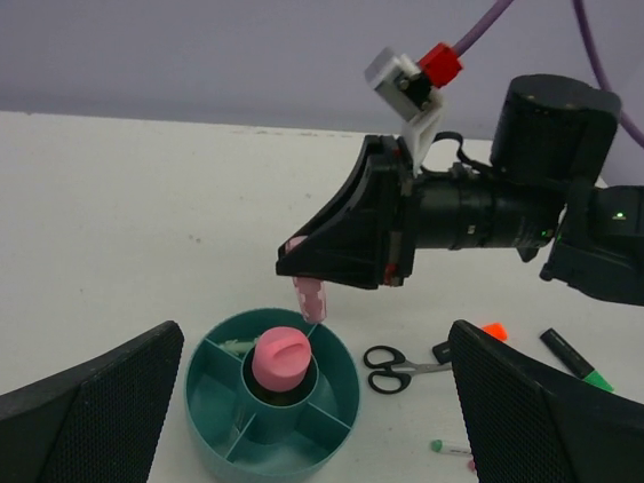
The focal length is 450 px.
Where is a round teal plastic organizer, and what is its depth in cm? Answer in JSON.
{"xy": [261, 446], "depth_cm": 40.2}
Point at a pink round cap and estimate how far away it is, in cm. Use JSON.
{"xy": [280, 359], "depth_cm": 31.9}
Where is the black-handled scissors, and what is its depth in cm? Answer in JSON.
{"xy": [398, 369], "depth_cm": 51.7}
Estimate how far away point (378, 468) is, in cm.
44.6
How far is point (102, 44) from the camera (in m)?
0.602
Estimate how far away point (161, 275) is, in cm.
51.9
